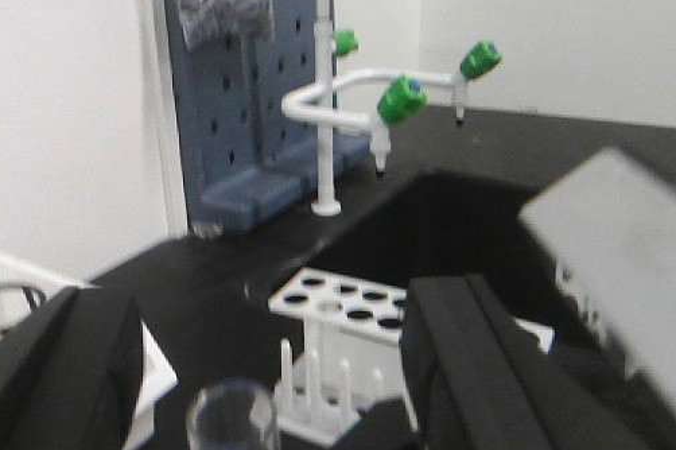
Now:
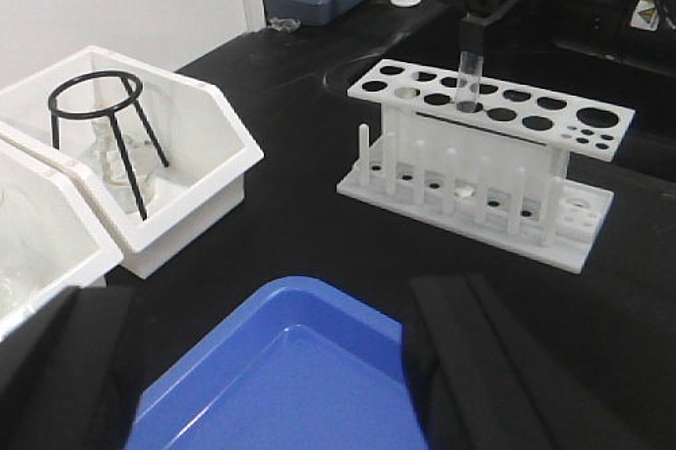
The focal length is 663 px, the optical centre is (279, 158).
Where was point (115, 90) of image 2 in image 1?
[17, 305]
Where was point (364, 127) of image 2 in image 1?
[286, 345]
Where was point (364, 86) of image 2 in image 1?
[285, 300]
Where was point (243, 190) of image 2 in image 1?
[153, 424]
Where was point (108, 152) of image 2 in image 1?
hidden
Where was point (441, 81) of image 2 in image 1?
[362, 296]
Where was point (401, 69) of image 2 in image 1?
[323, 281]
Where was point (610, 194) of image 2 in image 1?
hidden
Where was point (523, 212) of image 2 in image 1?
hidden
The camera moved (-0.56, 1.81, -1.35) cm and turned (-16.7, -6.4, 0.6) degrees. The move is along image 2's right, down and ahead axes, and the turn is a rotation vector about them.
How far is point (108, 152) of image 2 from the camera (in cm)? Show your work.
Match in image 1: hidden, so can't triangulate
Depth ≈ 60.4 cm
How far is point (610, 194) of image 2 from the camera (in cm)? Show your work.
Match in image 1: hidden, so can't triangulate
Depth ≈ 59.0 cm
